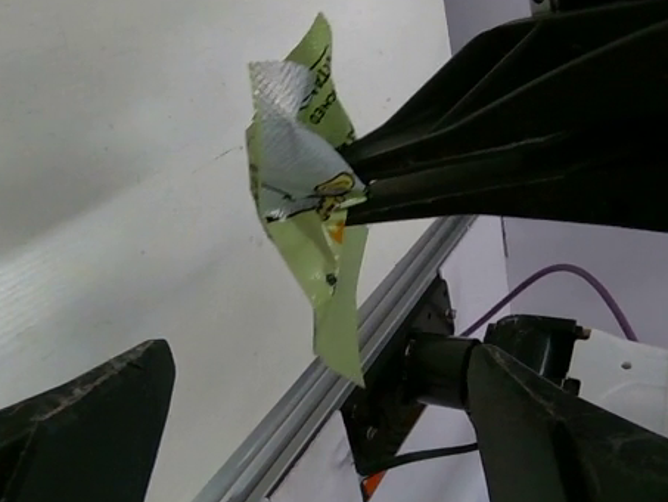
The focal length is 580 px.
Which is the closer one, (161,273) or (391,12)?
(161,273)

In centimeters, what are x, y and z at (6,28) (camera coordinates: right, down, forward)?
(-12.4, -8.4, 22.4)

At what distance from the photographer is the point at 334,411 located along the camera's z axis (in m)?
0.418

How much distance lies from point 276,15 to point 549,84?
0.264m

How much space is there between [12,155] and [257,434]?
0.689 feet

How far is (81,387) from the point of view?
108 millimetres

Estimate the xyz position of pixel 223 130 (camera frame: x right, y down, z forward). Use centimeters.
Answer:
(-6.0, -6.5, 32.3)

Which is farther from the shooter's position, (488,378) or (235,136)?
(235,136)

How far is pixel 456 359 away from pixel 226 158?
257 millimetres

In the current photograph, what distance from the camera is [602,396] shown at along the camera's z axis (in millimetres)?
388

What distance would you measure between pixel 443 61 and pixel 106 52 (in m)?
0.392

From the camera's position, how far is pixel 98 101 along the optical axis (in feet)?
0.845

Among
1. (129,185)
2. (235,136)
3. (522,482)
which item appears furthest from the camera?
(235,136)

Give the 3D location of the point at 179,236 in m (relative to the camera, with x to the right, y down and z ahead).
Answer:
(-0.079, -0.007, 0.297)

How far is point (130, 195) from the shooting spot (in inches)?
10.71

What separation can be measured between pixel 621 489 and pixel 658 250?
670 mm

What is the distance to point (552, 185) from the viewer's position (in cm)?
14.2

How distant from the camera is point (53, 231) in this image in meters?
0.240

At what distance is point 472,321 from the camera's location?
663mm

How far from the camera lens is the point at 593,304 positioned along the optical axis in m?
0.718

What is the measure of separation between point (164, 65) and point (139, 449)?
0.218 m

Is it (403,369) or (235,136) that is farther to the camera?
(403,369)

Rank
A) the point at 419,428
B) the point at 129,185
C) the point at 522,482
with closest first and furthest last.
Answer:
the point at 522,482 < the point at 129,185 < the point at 419,428
